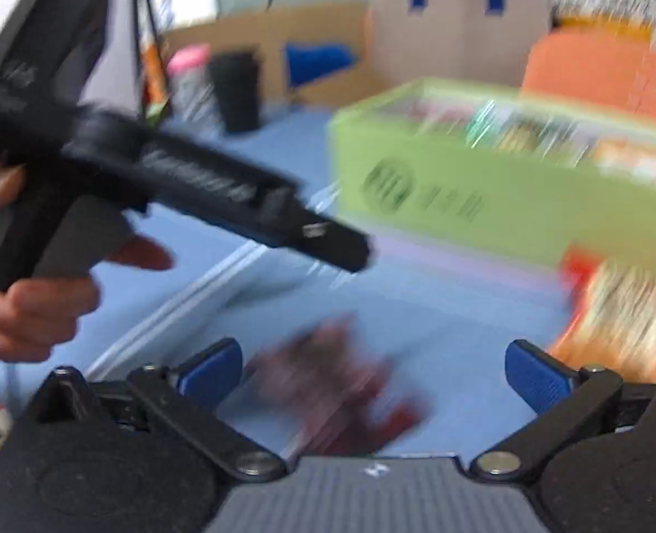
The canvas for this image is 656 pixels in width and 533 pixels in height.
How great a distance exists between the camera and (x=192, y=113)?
624 mm

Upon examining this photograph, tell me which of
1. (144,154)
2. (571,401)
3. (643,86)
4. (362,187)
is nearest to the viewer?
(571,401)

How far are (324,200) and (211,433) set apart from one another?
1.111 feet

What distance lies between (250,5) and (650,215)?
64.38 inches

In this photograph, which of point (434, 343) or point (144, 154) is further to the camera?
point (434, 343)

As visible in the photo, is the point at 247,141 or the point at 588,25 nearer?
the point at 247,141

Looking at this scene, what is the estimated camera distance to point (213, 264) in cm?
32.4

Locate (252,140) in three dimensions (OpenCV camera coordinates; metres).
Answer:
(-0.110, -0.176, 0.559)

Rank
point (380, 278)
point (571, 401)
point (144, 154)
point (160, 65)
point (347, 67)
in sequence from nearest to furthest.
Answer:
point (571, 401)
point (144, 154)
point (380, 278)
point (160, 65)
point (347, 67)

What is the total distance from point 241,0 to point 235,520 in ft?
5.832

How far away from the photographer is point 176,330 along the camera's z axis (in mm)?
267

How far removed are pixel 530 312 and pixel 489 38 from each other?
0.759 m

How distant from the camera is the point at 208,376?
0.353ft

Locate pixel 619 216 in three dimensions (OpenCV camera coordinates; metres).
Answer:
(0.185, -0.031, 0.215)

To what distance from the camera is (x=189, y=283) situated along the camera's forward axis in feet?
1.008

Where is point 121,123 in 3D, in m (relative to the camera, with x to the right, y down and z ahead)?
(-0.071, -0.047, 0.121)

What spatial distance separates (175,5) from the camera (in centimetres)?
161.2

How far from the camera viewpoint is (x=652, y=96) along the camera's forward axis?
517 mm

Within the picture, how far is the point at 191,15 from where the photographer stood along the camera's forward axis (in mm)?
1596

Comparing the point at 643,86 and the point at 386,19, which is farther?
the point at 386,19

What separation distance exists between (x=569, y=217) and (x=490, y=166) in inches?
2.54

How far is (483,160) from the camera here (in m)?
0.259

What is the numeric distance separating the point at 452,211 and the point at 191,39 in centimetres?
72.4
